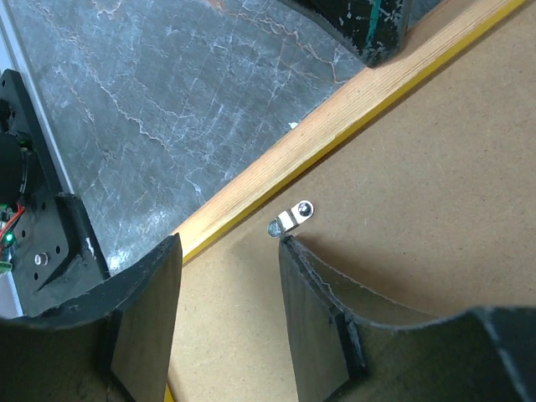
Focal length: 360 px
What distance along the pointing axis separates the jaws from the small metal clip at 291,218?
1.0 centimeters
Sideways adjustment for the small metal clip at 291,218?
Right by 2.6 centimeters
